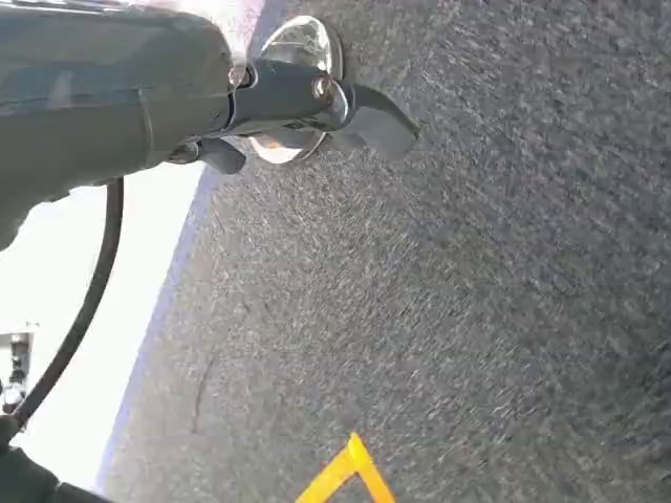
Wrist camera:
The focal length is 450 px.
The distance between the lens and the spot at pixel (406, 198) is 74 centimeters.
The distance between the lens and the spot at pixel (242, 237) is 116 centimeters.
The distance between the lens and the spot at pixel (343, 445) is 86 centimeters.
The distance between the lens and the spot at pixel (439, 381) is 69 centimeters.
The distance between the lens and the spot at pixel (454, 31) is 67 centimeters.
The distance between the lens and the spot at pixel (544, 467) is 57 centimeters.
